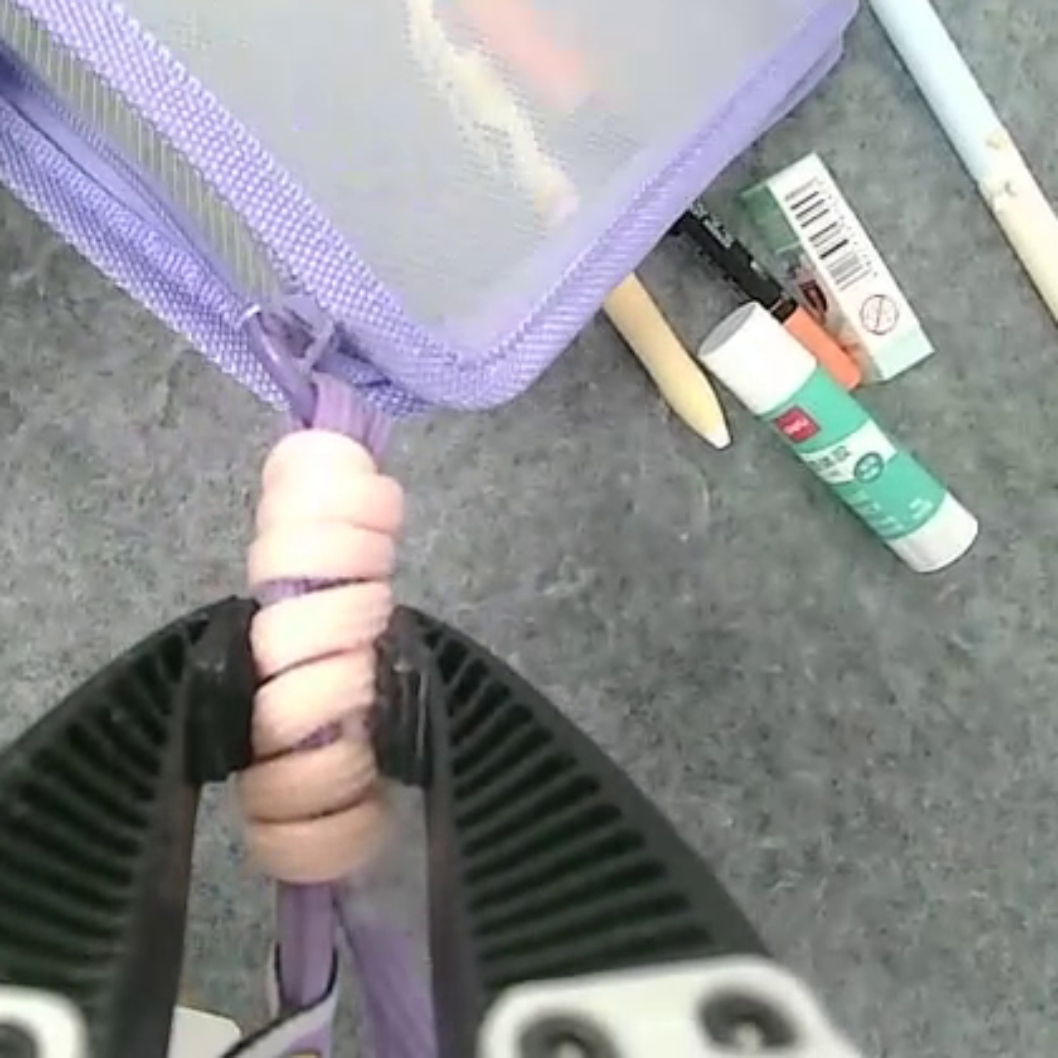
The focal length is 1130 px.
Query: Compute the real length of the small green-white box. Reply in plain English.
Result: End to end, the small green-white box spans about 6 cm.
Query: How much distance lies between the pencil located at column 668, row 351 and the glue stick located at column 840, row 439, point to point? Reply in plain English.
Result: The direct distance between the pencil and the glue stick works out to 5 cm.
